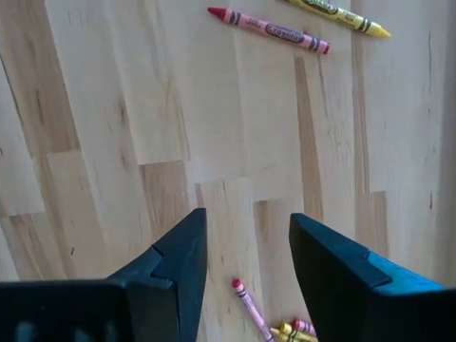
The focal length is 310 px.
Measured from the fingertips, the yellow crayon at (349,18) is 0.192 metres away.
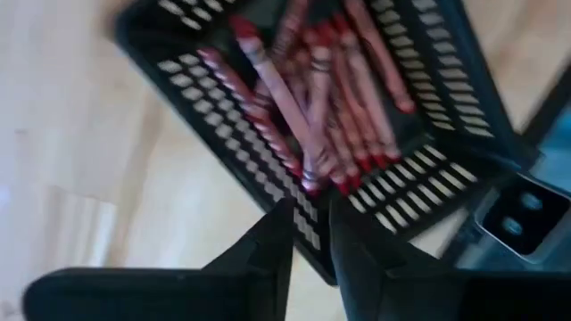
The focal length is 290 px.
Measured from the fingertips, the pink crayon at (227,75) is 0.084 metres away.
